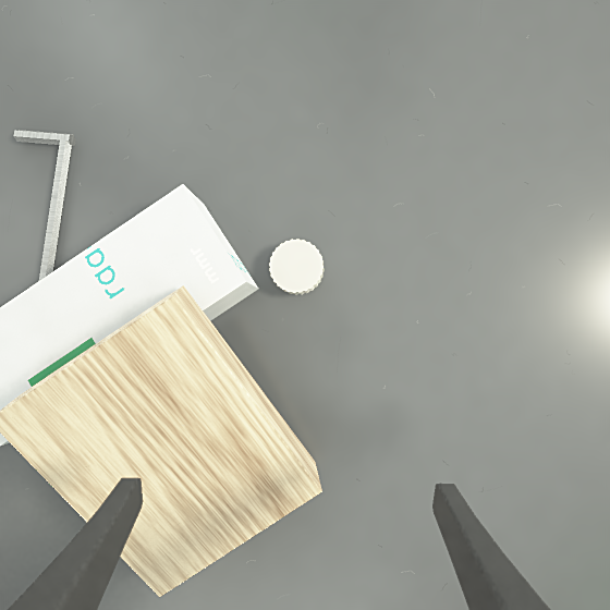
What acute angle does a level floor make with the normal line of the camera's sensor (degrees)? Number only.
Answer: 84
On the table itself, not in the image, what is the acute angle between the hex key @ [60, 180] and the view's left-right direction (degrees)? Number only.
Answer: 84
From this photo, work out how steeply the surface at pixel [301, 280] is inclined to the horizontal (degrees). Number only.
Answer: 0
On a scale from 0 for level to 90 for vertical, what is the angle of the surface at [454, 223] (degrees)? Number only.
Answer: 0
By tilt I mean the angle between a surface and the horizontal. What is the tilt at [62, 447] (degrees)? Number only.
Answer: 19
